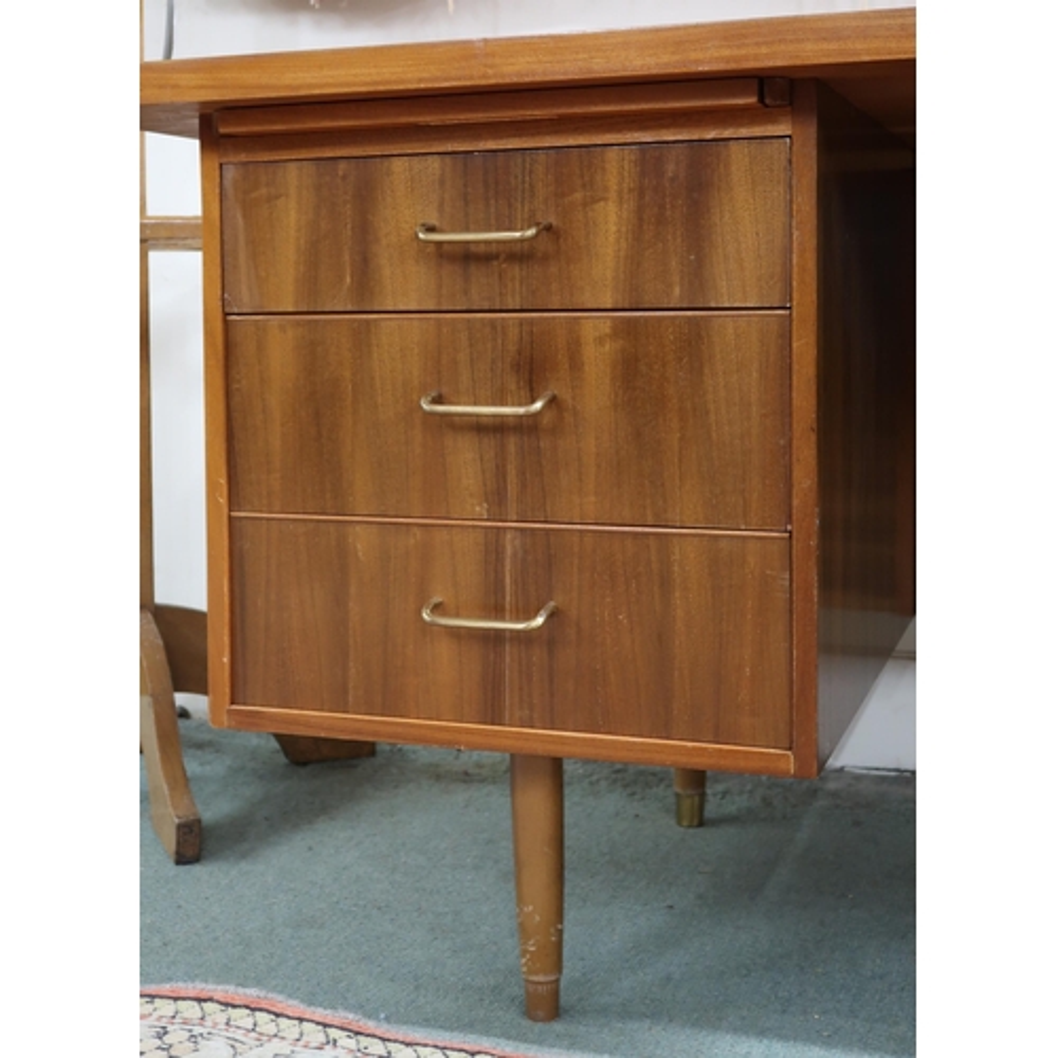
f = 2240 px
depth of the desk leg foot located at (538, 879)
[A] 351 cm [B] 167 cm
B
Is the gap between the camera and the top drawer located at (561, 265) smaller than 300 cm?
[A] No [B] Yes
B
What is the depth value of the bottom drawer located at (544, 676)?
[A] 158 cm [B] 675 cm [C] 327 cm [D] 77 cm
A
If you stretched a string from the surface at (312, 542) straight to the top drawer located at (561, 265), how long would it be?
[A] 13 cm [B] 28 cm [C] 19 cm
B
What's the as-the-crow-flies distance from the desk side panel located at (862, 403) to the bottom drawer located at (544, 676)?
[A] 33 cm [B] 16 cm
A
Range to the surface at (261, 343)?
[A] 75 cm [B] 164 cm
B
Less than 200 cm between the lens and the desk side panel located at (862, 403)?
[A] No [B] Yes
B
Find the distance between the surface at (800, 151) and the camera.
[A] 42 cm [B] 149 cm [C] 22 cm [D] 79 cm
B
